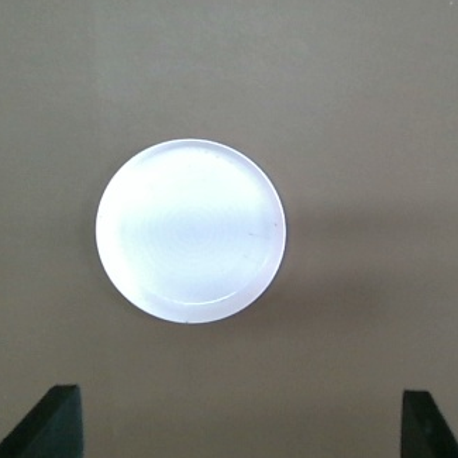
the pink plate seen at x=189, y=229 side relative to gripper (left/right)	left
the pink plate approach depth from the gripper tips	39 centimetres
